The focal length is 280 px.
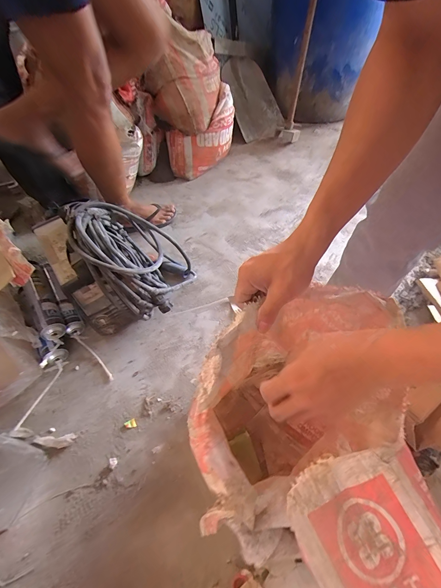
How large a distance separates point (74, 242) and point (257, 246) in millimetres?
609

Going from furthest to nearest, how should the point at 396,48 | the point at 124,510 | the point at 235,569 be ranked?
1. the point at 124,510
2. the point at 235,569
3. the point at 396,48

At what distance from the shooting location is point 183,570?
1.817 ft

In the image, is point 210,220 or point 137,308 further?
point 210,220

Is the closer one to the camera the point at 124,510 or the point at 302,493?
the point at 302,493

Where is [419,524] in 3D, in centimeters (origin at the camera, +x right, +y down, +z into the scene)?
(18.6, 21.6, 26.6)

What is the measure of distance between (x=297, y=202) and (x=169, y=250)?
55.8cm

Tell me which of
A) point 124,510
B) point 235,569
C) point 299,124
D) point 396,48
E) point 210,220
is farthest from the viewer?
point 299,124

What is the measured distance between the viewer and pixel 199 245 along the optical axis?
1058mm

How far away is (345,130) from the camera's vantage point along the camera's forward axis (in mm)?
311

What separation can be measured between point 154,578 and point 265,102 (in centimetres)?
181.2

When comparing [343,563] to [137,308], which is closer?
[343,563]

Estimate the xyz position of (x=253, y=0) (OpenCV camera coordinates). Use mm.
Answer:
(155, -1386, 1324)

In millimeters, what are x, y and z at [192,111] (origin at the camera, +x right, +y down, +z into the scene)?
(-111, -725, 1114)

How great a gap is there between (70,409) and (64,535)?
0.858ft

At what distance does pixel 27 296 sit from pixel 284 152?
4.108 feet

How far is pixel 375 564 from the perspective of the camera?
265 millimetres

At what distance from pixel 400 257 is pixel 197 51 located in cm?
103.6

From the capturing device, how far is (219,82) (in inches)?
44.74

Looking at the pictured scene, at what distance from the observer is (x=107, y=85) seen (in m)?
0.700

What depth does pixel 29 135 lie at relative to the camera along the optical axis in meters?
0.788

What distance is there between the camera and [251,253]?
1.022m

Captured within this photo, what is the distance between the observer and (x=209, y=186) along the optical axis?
1.251m
